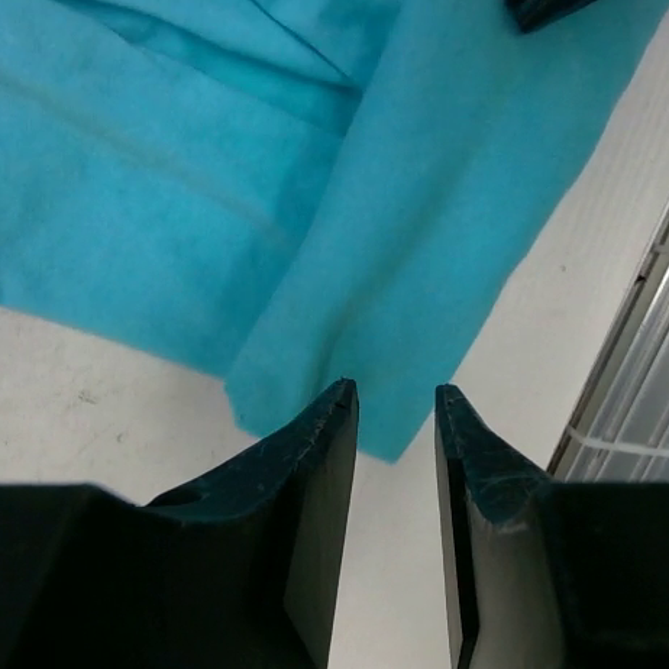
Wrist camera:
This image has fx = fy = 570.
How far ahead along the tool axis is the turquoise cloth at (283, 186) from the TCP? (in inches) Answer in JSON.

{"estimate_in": 3.0}

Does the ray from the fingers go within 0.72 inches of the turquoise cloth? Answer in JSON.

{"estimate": false}

